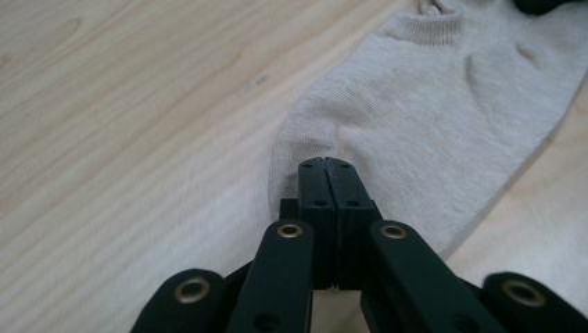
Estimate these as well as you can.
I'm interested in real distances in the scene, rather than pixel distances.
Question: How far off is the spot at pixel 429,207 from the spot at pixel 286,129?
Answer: Approximately 5.5cm.

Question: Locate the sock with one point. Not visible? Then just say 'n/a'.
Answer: 430,118

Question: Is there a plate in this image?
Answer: No.

